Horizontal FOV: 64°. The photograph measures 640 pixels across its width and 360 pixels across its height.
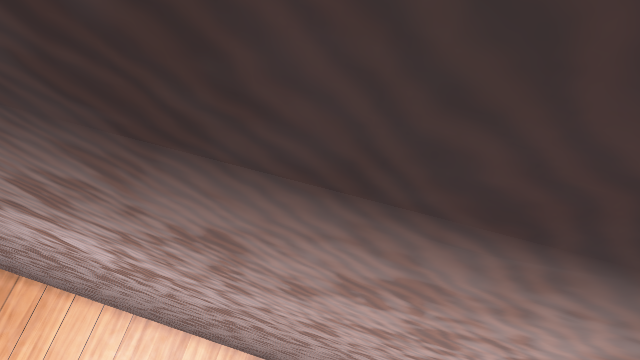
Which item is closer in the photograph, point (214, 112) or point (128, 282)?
point (214, 112)

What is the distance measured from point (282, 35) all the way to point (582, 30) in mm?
74

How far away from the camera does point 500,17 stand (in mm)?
112

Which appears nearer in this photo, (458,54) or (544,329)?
(458,54)

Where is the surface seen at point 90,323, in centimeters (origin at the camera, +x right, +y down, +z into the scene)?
(-100.8, 63.0, 224.8)

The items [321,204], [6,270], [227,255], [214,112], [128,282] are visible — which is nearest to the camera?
[214,112]

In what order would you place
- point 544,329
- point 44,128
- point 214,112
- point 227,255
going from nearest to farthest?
point 214,112
point 44,128
point 544,329
point 227,255

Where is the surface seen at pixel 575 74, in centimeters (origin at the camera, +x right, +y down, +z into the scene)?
(6.0, -2.5, 12.0)

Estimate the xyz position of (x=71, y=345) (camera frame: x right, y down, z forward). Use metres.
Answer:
(-1.073, 0.714, 2.210)

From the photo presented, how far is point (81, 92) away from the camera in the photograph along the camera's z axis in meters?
0.221

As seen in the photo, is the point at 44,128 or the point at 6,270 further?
the point at 6,270

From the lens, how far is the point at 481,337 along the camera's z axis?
41.8cm

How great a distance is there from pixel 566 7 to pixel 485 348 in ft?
1.337

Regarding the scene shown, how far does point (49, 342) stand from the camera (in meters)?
2.211

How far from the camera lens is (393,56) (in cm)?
13.5

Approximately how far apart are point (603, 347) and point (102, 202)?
37.3 centimetres

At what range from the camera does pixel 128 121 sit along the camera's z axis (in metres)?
0.234

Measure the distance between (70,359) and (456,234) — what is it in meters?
2.376

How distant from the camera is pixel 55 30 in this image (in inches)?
7.05

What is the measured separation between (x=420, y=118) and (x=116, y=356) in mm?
2365

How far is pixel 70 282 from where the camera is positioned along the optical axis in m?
1.548

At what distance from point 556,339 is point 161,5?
0.329 m

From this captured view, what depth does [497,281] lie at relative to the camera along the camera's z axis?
0.905 ft
